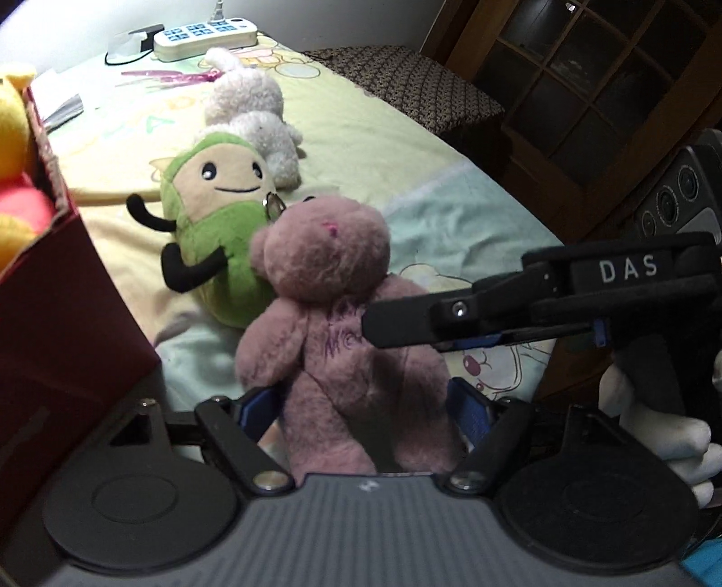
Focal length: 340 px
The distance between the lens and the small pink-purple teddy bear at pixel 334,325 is 14.1 centimetres.
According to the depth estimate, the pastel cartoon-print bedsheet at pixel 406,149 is 35.7 centimetres from the camera.
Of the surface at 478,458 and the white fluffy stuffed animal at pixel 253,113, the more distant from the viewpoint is the white fluffy stuffed animal at pixel 253,113.
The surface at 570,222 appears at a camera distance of 124.8 centimetres.
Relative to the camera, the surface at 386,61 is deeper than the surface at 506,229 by 48.8 centimetres.
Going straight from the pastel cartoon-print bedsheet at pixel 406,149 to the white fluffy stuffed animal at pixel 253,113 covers 18.7 centimetres.
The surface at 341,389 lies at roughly 13.5 centimetres from the camera.
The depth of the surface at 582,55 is 82.5 centimetres.
